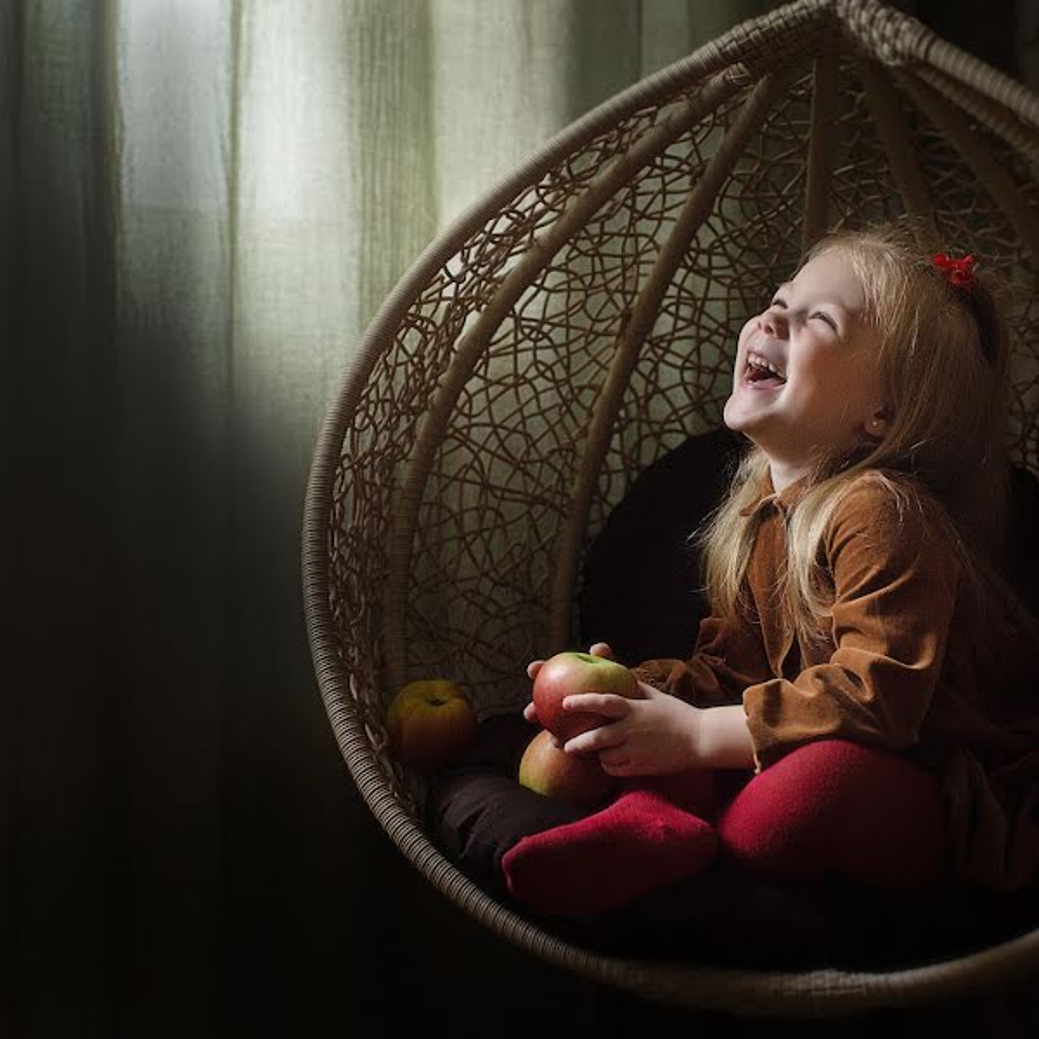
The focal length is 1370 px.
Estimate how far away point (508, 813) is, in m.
1.080
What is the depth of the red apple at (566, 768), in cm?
110.7
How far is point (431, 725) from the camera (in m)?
1.216
